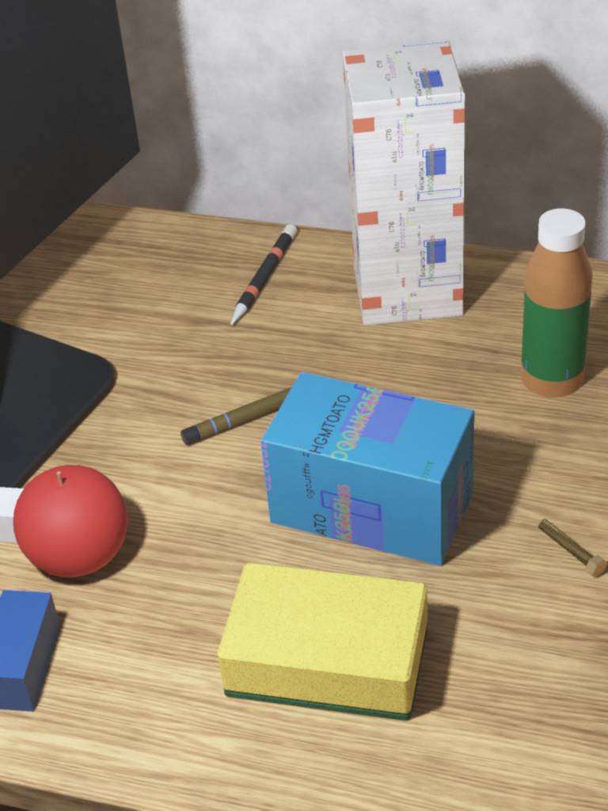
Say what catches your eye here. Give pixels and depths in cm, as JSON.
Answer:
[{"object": "sponge", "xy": [324, 641], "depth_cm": 88.0}, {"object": "box", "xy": [370, 466], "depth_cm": 93.1}]

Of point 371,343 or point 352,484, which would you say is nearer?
point 352,484

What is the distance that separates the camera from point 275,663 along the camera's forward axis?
0.873 m

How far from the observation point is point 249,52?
4.303 feet

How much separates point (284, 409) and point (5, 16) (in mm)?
321

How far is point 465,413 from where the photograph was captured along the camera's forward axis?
95.8 centimetres

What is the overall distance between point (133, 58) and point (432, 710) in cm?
70.5

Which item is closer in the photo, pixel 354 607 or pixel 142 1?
pixel 354 607

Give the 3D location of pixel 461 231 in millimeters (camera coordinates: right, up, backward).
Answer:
(113, 125, -1093)

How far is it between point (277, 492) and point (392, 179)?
0.786ft

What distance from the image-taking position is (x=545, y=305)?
3.354 ft

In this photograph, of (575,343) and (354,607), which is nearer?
(354,607)

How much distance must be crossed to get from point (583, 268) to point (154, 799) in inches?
17.36

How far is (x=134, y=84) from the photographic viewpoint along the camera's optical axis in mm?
1367

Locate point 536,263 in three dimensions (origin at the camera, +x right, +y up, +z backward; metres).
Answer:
(0.155, 0.095, -1.015)

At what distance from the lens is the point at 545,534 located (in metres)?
0.978

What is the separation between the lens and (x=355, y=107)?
40.01 inches

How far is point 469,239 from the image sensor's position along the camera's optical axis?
1.384 m
